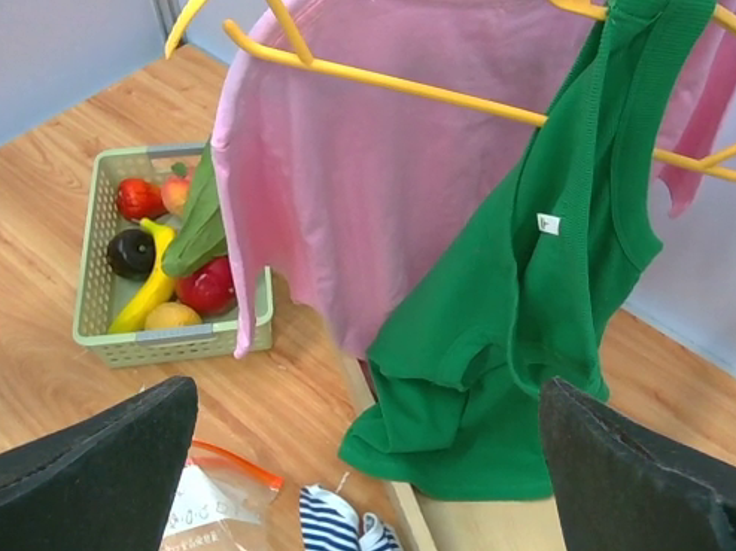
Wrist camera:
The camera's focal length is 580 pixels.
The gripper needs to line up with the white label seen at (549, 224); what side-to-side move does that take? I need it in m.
right: 0.103 m
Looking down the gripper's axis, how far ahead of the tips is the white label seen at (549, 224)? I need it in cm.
19.1 cm
